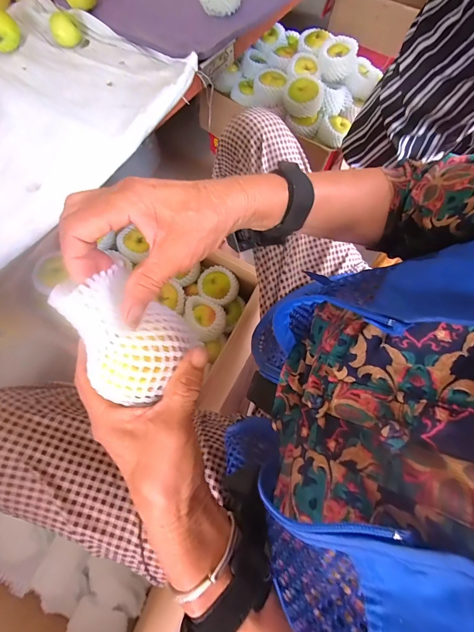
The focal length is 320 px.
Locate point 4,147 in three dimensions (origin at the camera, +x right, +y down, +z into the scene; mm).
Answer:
(-357, -265, 450)

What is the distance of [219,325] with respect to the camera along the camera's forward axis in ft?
1.972

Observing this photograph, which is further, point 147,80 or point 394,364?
point 147,80

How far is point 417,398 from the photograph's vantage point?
188mm

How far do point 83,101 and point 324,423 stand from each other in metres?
0.597

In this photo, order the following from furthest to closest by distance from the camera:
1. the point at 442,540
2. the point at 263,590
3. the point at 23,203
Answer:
the point at 23,203 → the point at 263,590 → the point at 442,540

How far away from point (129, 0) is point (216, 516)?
84.3cm

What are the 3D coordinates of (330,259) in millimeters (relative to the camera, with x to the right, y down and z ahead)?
(129, -83, 426)

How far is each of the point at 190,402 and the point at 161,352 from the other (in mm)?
41

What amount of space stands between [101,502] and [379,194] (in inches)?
15.20

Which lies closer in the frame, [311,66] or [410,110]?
[410,110]

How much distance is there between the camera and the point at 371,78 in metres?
0.624

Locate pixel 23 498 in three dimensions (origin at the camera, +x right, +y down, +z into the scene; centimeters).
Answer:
(-19.7, 15.9, 33.3)

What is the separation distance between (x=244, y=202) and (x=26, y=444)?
31.1cm

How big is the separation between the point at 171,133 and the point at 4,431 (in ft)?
2.686

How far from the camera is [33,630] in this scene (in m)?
0.597

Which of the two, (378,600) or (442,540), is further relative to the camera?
(378,600)

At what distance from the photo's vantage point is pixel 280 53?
25.12 inches

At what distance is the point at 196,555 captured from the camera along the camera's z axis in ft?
0.810

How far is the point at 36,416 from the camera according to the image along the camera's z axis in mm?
350

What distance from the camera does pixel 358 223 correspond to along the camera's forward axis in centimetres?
29.0

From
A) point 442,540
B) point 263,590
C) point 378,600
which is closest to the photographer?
point 442,540

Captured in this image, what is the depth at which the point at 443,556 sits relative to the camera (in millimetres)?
148
